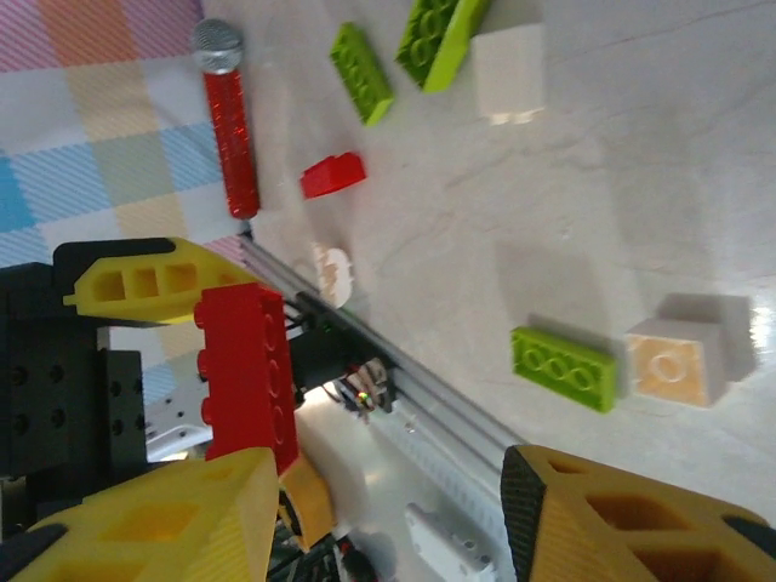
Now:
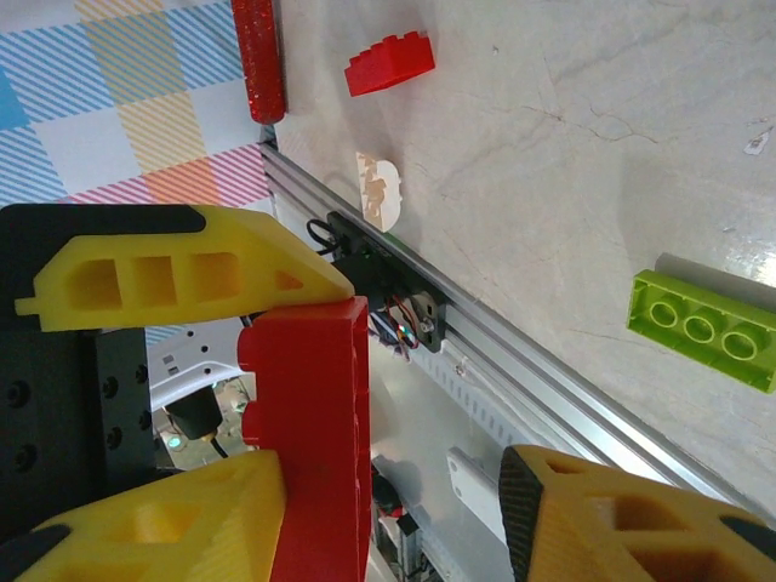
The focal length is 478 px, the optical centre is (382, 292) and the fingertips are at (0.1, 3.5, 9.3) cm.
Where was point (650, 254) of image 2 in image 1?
[522, 314]
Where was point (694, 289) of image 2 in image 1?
[549, 338]
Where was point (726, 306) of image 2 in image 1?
[568, 348]
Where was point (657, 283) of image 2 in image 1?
[526, 335]
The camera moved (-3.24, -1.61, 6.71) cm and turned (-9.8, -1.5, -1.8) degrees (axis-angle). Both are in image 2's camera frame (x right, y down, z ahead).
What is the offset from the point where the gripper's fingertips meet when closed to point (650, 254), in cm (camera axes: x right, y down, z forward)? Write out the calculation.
Match in image 1: (522, 314)
Lens distortion: small
Corrected for the turn = (522, 314) rotated by (9.8, 1.5, 1.8) degrees = (537, 236)
Parallax in x = 537 − 650 = -113 px
Pixels from centre = 537 − 382 = 155 px
Depth = (focal length × move right − pixels from centre × move ahead) / parallax = (478 × (-3.24) − 155 × 6.71) / (-113) = (-1548.72 − 1040.05) / (-113) = -2588.77 / (-113) = 22.9 cm
Right of the camera ≈ 13.0 cm
Down from the camera ≈ -1.9 cm
From the fingertips = (right, down, depth) − fingertips = (13.0, -1.9, 22.9) − (0.1, 3.5, 9.3) = (12.9, -5.4, 13.6) cm
Between the fingers? no
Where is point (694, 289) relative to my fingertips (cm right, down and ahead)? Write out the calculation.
Match in image 1: (549, 338)
Lens distortion: small
Corrected for the turn = (549, 338) rotated by (9.8, 1.5, 1.8) degrees = (562, 262)
Parallax in x = 562 − 694 = -132 px
Pixels from centre = 562 − 382 = 180 px
Depth = (focal length × move right − pixels from centre × move ahead) / parallax = (478 × (-3.24) − 180 × 6.71) / (-132) = (-1548.72 − 1207.8) / (-132) = -2756.52 / (-132) = 20.9 cm
Right of the camera ≈ 13.8 cm
Down from the camera ≈ -0.2 cm
From the fingertips = (right, down, depth) − fingertips = (13.8, -0.2, 20.9) − (0.1, 3.5, 9.3) = (13.7, -3.7, 11.6) cm
Between the fingers? no
